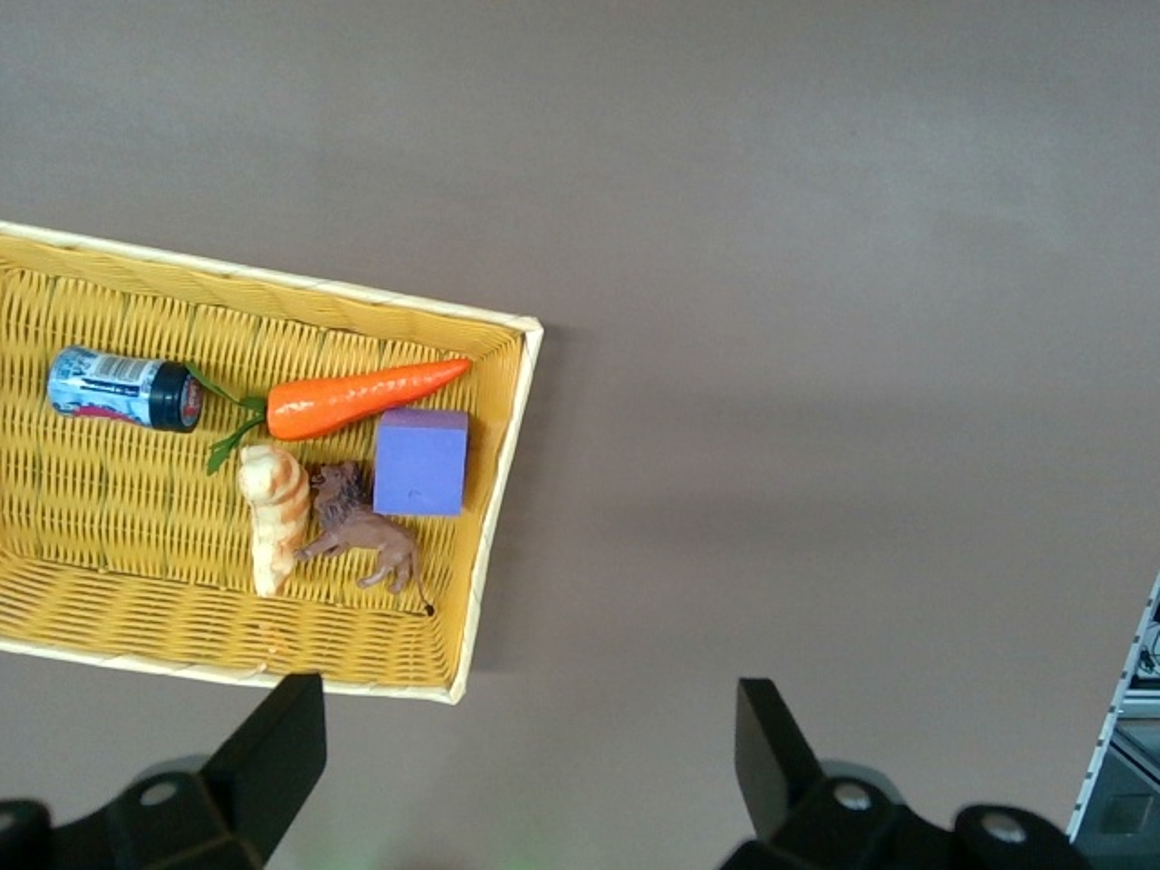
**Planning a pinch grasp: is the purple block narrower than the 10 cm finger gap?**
Yes

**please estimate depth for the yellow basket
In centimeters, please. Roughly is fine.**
53 cm

